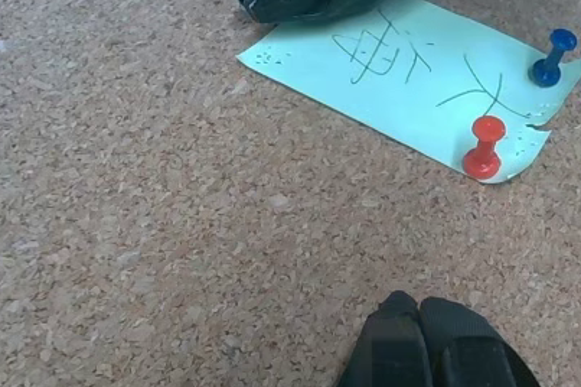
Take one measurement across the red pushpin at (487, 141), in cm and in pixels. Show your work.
Real span ~ 1.3 cm
Edges: (477, 177), (494, 118)
Apparent span = sqrt((494 - 477)**2 + (177 - 118)**2) = 61 px
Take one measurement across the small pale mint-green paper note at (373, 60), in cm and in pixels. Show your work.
Real span ~ 7.1 cm
Edges: (281, 26), (543, 123)
Apparent span = sqrt((543 - 281)**2 + (123 - 26)**2) = 279 px
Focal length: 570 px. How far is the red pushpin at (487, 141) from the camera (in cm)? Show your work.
Depth = focal length * real span / apparent span = 570 * 1.3 / 61 = 12.1 cm
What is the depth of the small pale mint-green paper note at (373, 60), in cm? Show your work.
Depth = focal length * real span / apparent span = 570 * 7.1 / 279 = 14.5 cm
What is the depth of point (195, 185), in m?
0.119
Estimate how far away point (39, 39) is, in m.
0.140
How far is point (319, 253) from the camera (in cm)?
11.3
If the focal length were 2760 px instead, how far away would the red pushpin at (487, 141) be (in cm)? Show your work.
Depth = focal length * real span / apparent span = 2760 * 1.3 / 61 = 58.8 cm
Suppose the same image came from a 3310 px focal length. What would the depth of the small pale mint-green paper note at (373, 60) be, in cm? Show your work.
Depth = focal length * real span / apparent span = 3310 * 7.1 / 279 = 84.2 cm
